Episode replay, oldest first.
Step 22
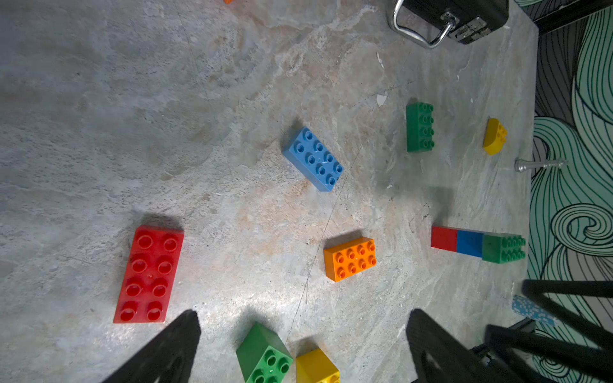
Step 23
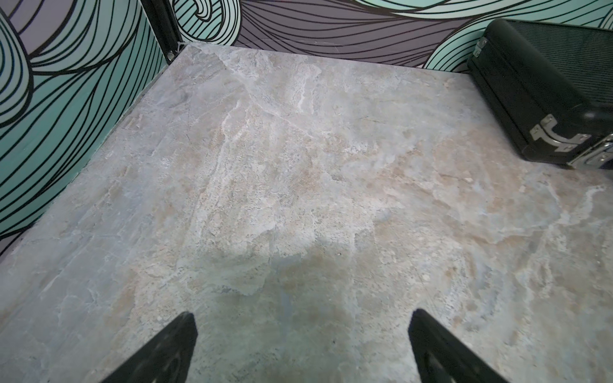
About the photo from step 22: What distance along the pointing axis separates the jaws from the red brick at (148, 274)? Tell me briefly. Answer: Close to 0.055 m.
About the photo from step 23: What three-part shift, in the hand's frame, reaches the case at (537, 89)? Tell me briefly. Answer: It's 0.255 m to the right, 0.079 m up and 0.194 m forward.
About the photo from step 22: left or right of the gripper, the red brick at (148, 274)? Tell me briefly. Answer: Left, that's it.
